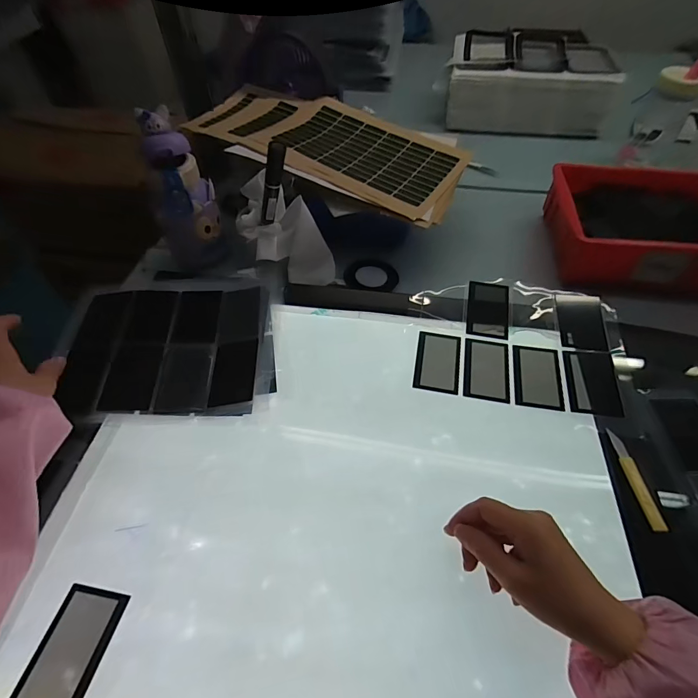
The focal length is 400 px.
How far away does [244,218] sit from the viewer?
0.532 metres

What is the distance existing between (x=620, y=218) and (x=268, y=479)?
2.092ft

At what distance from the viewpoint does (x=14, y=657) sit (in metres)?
0.307

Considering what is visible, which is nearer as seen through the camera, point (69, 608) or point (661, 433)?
point (69, 608)

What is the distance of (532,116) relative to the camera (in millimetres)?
856

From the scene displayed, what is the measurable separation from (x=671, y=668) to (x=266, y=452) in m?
0.336

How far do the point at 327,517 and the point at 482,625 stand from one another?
0.497ft

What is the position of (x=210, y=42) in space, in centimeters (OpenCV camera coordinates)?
(-23.4, -51.8, 67.7)

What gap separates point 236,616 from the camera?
0.328 m

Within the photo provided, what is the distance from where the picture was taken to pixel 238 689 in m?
0.299

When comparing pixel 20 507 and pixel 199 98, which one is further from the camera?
pixel 199 98

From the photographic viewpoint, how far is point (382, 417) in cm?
43.7

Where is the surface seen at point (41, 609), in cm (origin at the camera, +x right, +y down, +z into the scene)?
(-24.9, 21.1, 32.4)

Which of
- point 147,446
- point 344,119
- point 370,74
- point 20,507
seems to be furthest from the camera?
point 370,74

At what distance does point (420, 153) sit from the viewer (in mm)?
620

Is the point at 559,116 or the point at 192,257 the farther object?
the point at 559,116

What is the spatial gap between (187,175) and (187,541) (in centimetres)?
44.7

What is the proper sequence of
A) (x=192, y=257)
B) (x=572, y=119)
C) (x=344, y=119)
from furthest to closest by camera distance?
(x=572, y=119) > (x=344, y=119) > (x=192, y=257)

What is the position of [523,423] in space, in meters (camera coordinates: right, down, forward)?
(0.184, 0.079, 0.424)

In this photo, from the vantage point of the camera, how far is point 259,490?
1.268ft

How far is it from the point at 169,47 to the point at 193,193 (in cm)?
34.3

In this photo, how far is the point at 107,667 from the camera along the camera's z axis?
306 mm

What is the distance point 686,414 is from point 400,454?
34.0 centimetres
